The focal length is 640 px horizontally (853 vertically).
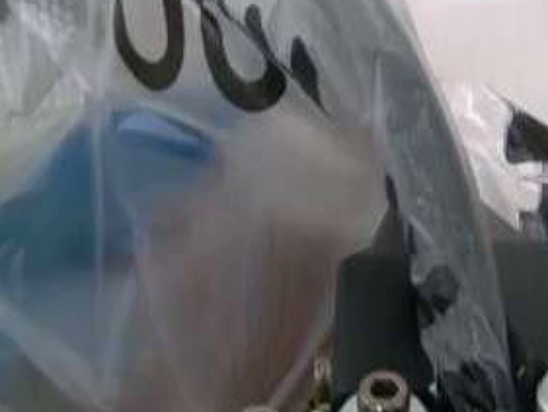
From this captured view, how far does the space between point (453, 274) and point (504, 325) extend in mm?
10

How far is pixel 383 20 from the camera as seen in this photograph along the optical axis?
107 mm

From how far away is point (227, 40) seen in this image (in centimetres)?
13.2

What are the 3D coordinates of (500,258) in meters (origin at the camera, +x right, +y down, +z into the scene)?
(0.041, 0.007, 0.109)

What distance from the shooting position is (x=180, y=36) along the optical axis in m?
0.141

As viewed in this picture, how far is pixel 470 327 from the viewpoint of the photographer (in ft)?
0.309

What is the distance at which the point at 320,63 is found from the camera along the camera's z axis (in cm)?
11.3

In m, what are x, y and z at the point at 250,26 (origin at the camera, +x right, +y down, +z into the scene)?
(-0.004, -0.026, 0.124)

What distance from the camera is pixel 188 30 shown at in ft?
0.454

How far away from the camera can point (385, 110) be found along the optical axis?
10.4 cm

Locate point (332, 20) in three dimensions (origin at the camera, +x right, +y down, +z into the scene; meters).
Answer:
(0.010, -0.024, 0.110)

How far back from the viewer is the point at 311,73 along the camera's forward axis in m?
0.115

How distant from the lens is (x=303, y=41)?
0.115 metres
